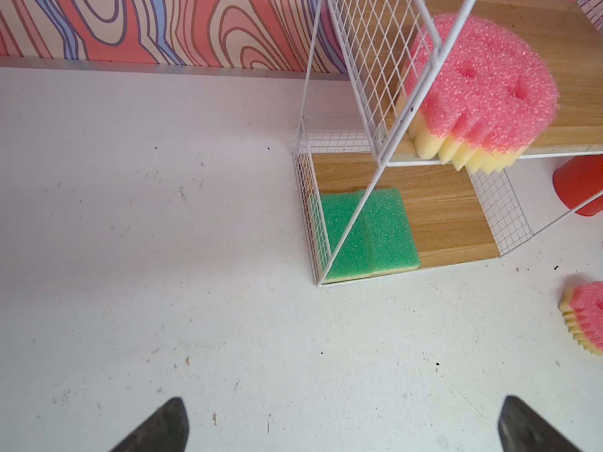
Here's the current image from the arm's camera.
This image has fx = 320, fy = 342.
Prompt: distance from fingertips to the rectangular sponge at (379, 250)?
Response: 32.9 cm

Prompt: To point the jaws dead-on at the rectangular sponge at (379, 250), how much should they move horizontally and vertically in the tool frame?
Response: 5.0 cm to the right; 11.6 cm down

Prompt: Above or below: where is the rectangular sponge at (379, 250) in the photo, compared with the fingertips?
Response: above

